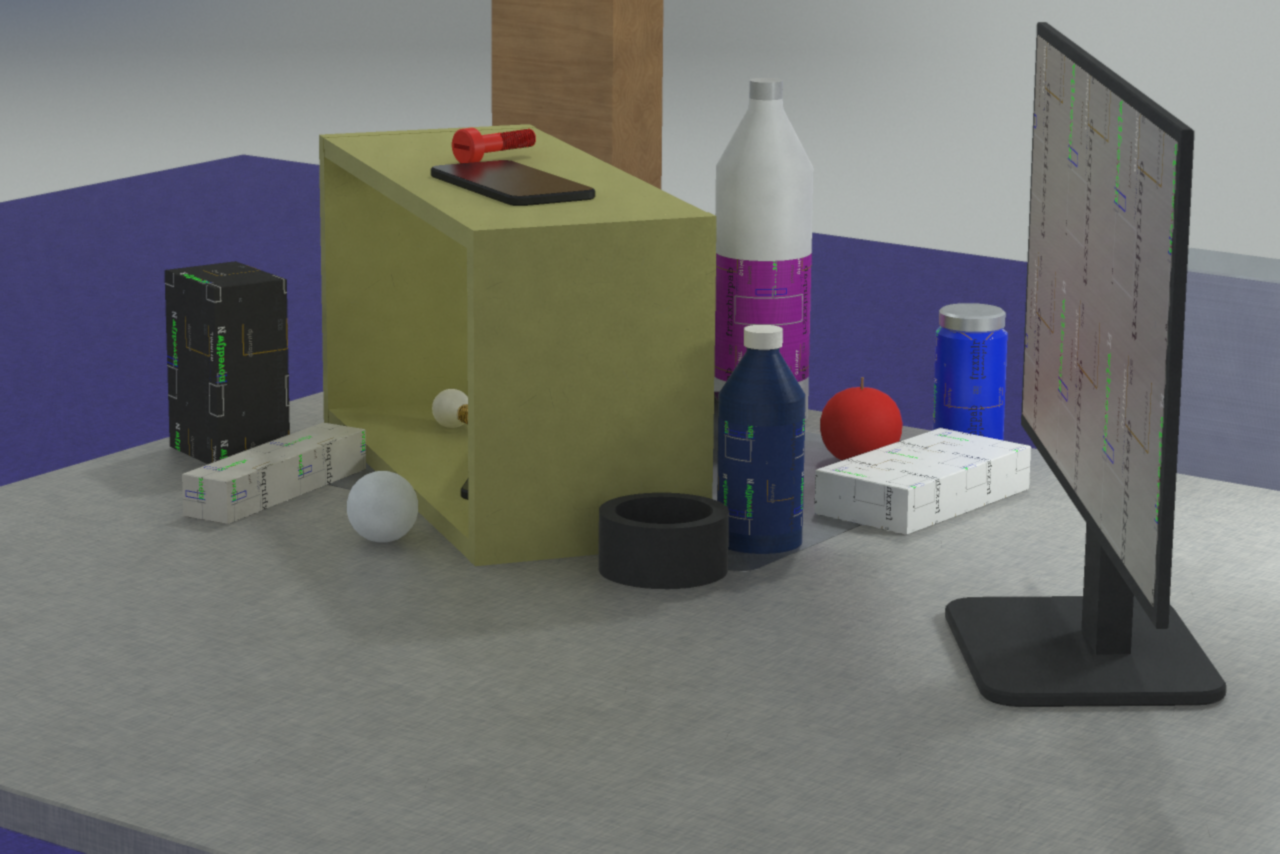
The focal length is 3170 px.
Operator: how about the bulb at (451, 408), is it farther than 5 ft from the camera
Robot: yes
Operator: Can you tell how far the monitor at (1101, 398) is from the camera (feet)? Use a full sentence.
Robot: The monitor at (1101, 398) lies at roughly 7 ft from the camera.
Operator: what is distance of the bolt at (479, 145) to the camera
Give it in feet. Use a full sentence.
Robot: Along the camera's viewing axis, the bolt at (479, 145) is 9 ft out.
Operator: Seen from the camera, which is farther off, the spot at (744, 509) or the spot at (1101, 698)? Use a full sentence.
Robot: Of the spot at (744, 509) and the spot at (1101, 698), the more remote from the camera is the spot at (744, 509).
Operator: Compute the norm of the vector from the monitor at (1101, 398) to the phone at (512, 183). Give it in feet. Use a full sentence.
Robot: Measured in 3D, the distance from the monitor at (1101, 398) to the phone at (512, 183) is 2 ft.
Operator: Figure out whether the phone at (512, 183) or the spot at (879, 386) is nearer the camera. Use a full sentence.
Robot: Weighing the spot at (879, 386) against the phone at (512, 183) for camera distance, the nearer is the phone at (512, 183).
